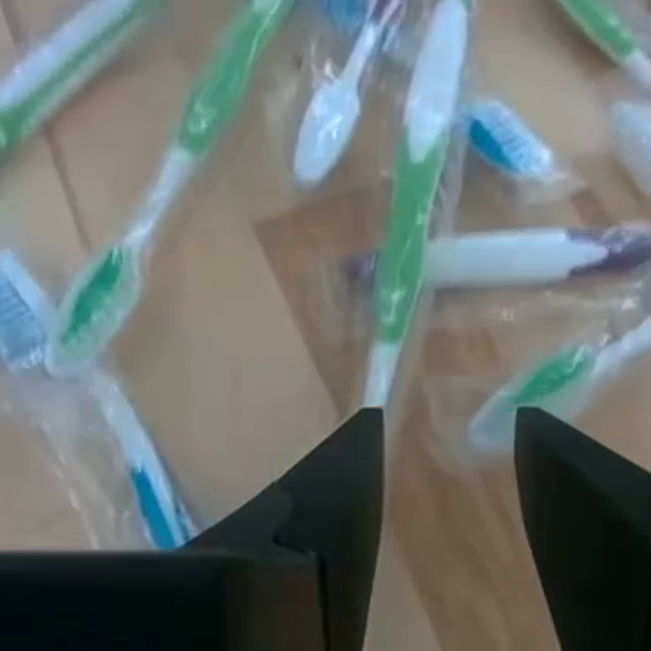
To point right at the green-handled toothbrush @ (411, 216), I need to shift 1 cm left and 3 cm up.
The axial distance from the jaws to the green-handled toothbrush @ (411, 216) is 6 cm.
